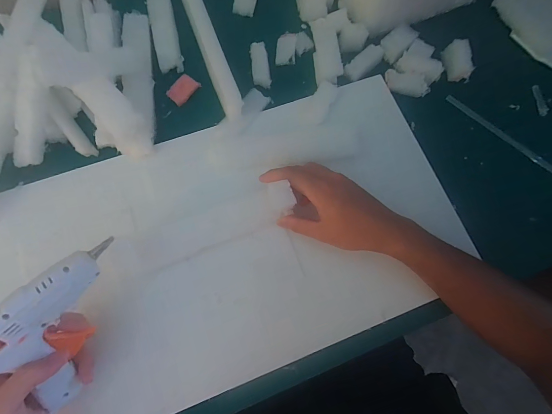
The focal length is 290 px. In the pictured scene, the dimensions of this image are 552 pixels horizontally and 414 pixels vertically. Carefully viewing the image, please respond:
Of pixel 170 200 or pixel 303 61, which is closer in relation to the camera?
pixel 170 200

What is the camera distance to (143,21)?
0.390 meters

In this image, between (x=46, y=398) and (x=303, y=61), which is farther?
(x=303, y=61)

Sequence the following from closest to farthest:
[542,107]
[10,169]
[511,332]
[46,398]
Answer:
[46,398], [511,332], [10,169], [542,107]

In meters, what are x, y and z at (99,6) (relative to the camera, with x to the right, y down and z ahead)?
(-0.247, -0.282, 0.385)

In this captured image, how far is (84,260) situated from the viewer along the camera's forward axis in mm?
246

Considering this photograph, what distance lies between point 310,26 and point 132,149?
313mm

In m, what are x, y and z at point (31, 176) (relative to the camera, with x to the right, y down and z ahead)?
(-0.295, -0.037, 0.340)

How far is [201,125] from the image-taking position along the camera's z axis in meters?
0.371

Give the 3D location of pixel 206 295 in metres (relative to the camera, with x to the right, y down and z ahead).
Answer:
(-0.080, 0.101, 0.331)

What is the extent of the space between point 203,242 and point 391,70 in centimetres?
35.0

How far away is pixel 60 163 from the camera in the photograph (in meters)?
0.344

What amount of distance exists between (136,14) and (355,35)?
0.313 m

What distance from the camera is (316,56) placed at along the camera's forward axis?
0.398 metres

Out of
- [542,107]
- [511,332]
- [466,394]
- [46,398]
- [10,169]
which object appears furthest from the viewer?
[466,394]

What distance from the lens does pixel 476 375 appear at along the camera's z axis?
40.85 inches

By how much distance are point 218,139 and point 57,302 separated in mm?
235

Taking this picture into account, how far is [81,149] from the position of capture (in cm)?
34.7

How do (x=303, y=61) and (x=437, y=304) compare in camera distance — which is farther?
(x=303, y=61)

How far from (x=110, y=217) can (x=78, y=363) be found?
0.152 m

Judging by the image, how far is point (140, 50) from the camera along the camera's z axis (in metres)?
0.383

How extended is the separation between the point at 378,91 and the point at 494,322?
0.306m

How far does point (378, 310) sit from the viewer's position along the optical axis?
0.334 meters
